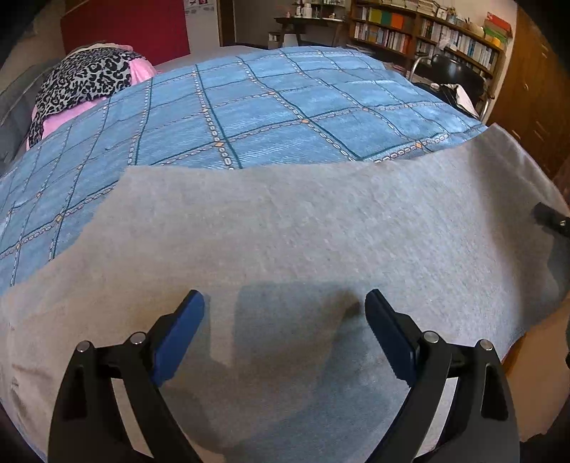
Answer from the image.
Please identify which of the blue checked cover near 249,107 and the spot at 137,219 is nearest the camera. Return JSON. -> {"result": "spot at 137,219"}
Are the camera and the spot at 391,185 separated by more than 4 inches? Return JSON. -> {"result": true}
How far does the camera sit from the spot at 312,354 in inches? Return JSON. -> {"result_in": 4.3}
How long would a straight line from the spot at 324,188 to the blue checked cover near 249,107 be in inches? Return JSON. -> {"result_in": 9.9}
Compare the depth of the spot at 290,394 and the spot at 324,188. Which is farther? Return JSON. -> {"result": "spot at 324,188"}
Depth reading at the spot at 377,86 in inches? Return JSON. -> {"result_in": 16.0}
